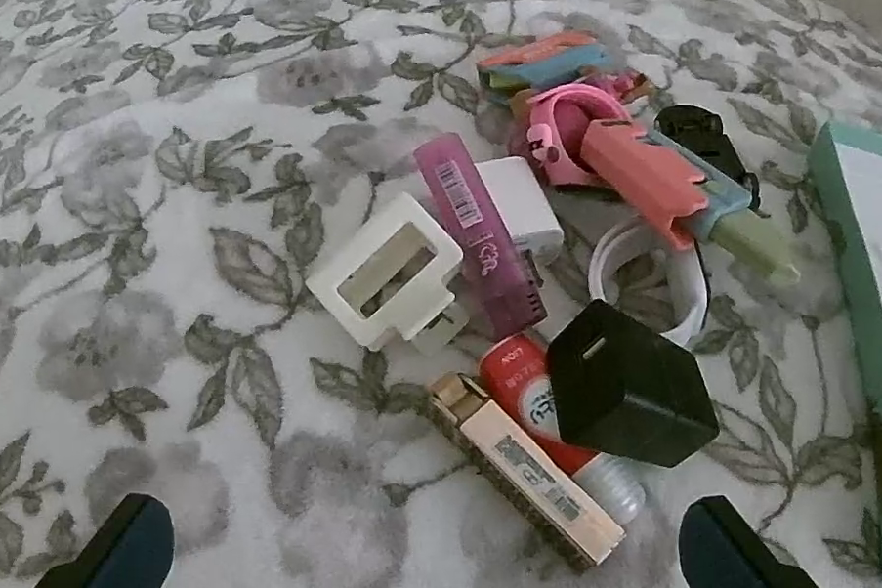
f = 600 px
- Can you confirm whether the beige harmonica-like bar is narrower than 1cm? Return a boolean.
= False
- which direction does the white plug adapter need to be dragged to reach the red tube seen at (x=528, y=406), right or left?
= right
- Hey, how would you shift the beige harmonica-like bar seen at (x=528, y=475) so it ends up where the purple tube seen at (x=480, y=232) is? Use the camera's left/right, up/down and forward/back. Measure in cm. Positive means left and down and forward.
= (+1.3, -8.3, +3.0)
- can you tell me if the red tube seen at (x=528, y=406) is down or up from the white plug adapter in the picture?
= down
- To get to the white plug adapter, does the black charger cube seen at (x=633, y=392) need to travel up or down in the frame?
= up
